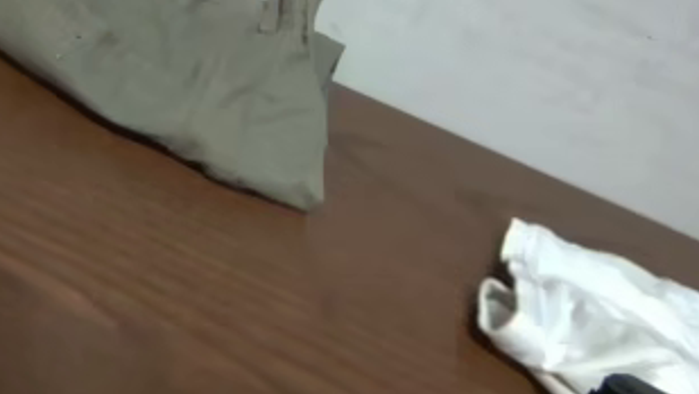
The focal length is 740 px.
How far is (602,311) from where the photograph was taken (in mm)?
448

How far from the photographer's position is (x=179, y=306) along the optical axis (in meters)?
0.346

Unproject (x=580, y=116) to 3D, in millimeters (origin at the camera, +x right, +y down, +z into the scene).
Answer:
(190, -69, 648)

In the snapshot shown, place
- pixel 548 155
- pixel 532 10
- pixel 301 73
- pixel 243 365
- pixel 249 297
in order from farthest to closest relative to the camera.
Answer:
pixel 548 155
pixel 532 10
pixel 301 73
pixel 249 297
pixel 243 365

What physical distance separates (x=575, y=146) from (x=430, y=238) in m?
0.227

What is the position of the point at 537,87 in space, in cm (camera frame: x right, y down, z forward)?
(15.3, -9.2, 63.4)

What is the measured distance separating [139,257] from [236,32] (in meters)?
0.176

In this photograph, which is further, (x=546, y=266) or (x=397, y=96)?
(x=397, y=96)

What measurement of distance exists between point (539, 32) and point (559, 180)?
13.9 cm

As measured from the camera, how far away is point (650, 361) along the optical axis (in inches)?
16.79

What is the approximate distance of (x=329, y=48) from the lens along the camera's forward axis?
1.855 ft

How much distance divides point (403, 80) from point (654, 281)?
0.246 metres

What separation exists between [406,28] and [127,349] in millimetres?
386

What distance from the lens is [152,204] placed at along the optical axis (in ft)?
1.293

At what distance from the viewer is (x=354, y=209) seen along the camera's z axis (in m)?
0.485

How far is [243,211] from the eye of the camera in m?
0.427

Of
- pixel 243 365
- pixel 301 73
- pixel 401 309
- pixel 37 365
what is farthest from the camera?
pixel 301 73

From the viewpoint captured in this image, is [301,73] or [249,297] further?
[301,73]

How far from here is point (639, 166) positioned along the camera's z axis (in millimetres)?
673

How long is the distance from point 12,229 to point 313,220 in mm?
183

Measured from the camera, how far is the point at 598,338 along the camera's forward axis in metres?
0.433

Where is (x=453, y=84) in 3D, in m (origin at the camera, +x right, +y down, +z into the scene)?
(0.085, -0.095, 0.634)

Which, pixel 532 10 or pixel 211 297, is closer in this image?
pixel 211 297
